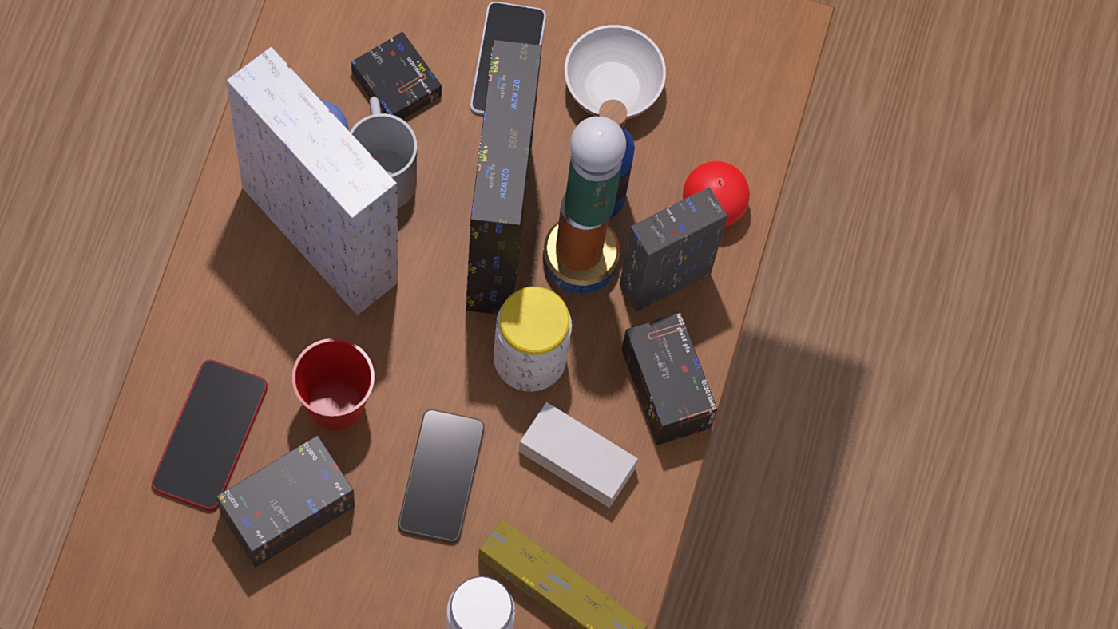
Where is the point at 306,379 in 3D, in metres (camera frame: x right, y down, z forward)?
(-0.274, 0.071, 3.037)

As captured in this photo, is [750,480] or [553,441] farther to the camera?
[750,480]

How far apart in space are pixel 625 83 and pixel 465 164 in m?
0.210

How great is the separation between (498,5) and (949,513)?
114.3cm

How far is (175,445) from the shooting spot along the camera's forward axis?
9.980ft

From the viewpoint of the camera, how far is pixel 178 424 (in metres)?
3.050

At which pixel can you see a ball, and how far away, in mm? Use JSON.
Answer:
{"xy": [597, 144], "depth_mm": 2807}

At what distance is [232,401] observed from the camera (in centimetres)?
306.2

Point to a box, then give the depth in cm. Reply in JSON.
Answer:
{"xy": [315, 180], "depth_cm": 286.3}

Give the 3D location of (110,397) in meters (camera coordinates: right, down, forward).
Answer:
(-0.632, 0.118, 3.954)

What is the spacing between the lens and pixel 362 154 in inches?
112.76

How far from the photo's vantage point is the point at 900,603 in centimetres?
390.9

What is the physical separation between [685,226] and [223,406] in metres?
0.543

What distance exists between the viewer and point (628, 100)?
3.213m

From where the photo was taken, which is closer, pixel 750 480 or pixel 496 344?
pixel 496 344

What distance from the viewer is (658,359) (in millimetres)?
3039

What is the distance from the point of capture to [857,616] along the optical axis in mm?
3899

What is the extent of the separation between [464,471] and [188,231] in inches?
16.43

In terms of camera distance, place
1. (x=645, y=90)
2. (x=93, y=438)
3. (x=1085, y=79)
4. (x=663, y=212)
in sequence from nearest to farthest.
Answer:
(x=663, y=212), (x=645, y=90), (x=93, y=438), (x=1085, y=79)
